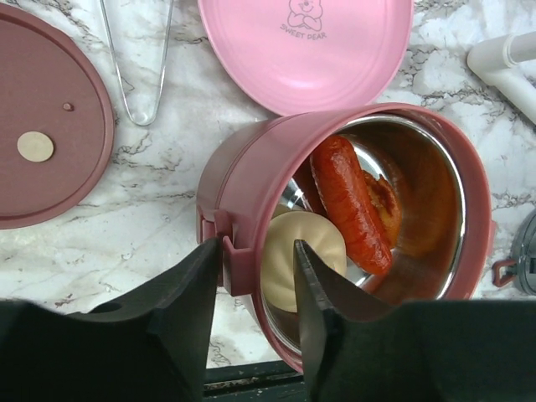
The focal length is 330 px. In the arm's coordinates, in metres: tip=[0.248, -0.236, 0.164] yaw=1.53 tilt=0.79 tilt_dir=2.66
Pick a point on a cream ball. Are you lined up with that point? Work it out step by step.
Cream ball: at (318, 230)
Going straight down, the gripper lands at: (255, 246)
Offset right in the picture ≈ 0.044 m
Offset up in the picture ≈ -0.002 m
Picture right, in the arm's axes = (cos(yaw), sin(yaw)) = (cos(1.53), sin(1.53)) = (0.041, 0.999)
Picture up, in the arm's axes = (-sin(yaw), cos(yaw)) = (-0.999, 0.041)
Move = offset right * picture right + offset up * picture up = 0.044 * (0.041, 0.999) + (-0.002) * (-0.999, 0.041) = (0.004, 0.044) m
Target = tip + move = (0.248, -0.236) + (0.004, 0.044) = (0.252, -0.192) m
Length of the move = sqrt(0.004^2 + 0.044^2) = 0.044 m
Lined up (within 0.02 m)? 0.044 >= 0.02, so no
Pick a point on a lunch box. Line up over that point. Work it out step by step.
Lunch box: at (243, 176)
Going straight down, the gripper lands at: (255, 246)
Offset right in the picture ≈ 0.005 m (as if seen from straight overhead; perspective puts the point's pixel left of the landing spot)
Offset up in the picture ≈ 0.029 m
Picture right, in the arm's axes = (cos(yaw), sin(yaw)) = (cos(1.53), sin(1.53)) = (0.041, 0.999)
Picture up, in the arm's axes = (-sin(yaw), cos(yaw)) = (-0.999, 0.041)
Move = offset right * picture right + offset up * picture up = 0.005 * (0.041, 0.999) + 0.029 * (-0.999, 0.041) = (-0.029, 0.006) m
Target = tip + move = (0.248, -0.236) + (-0.029, 0.006) = (0.219, -0.230) m
Length of the move = sqrt((-0.029)^2 + 0.006^2) = 0.030 m
Lined up before the move (within 0.02 m)? 0.030 >= 0.02, so no
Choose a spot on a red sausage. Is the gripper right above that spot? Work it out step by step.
Red sausage: at (347, 201)
Going straight down, the gripper lands at: (255, 246)
Offset right in the picture ≈ 0.063 m
Offset up in the picture ≈ 0.014 m
Picture right, in the arm's axes = (cos(yaw), sin(yaw)) = (cos(1.53), sin(1.53)) = (0.041, 0.999)
Picture up, in the arm's axes = (-sin(yaw), cos(yaw)) = (-0.999, 0.041)
Move = offset right * picture right + offset up * picture up = 0.063 * (0.041, 0.999) + 0.014 * (-0.999, 0.041) = (-0.011, 0.064) m
Target = tip + move = (0.248, -0.236) + (-0.011, 0.064) = (0.237, -0.172) m
Length of the move = sqrt((-0.011)^2 + 0.064^2) = 0.065 m
Lined up (within 0.02 m)? 0.065 >= 0.02, so no
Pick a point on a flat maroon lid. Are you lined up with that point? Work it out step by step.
Flat maroon lid: at (42, 126)
Going straight down, the gripper lands at: (255, 246)
Offset right in the picture ≈ -0.106 m
Offset up in the picture ≈ 0.060 m
Picture right, in the arm's axes = (cos(yaw), sin(yaw)) = (cos(1.53), sin(1.53)) = (0.041, 0.999)
Picture up, in the arm's axes = (-sin(yaw), cos(yaw)) = (-0.999, 0.041)
Move = offset right * picture right + offset up * picture up = -0.106 * (0.041, 0.999) + 0.060 * (-0.999, 0.041) = (-0.064, -0.103) m
Target = tip + move = (0.248, -0.236) + (-0.064, -0.103) = (0.184, -0.339) m
Length of the move = sqrt((-0.064)^2 + (-0.103)^2) = 0.121 m
Lined up (within 0.02 m)? 0.121 >= 0.02, so no
